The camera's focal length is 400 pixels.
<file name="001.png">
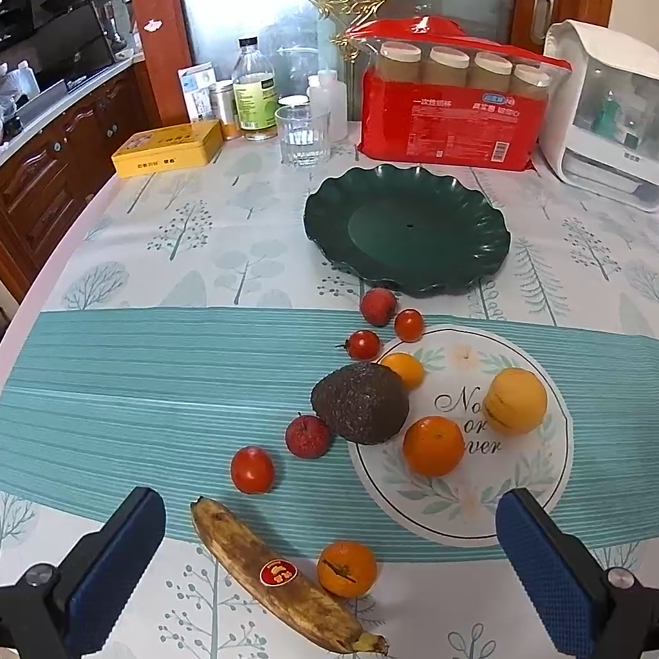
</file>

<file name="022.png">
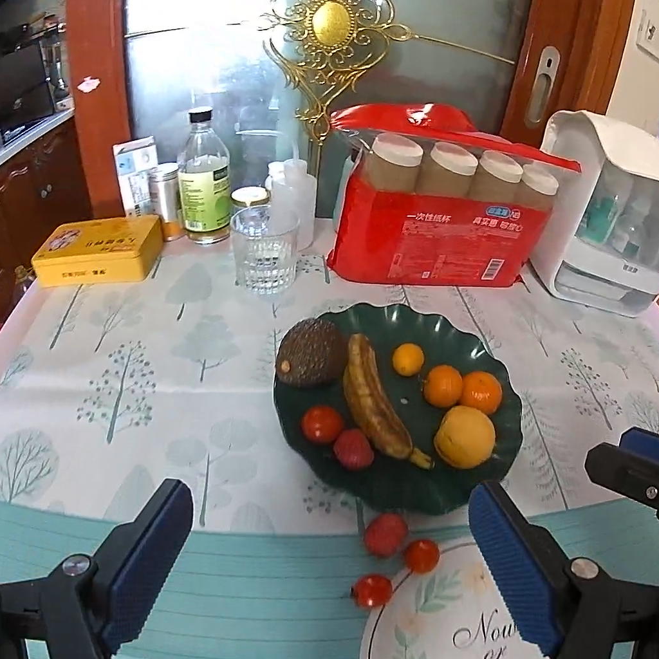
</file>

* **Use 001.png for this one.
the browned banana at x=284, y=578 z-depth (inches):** 9
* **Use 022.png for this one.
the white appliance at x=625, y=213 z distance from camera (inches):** 17
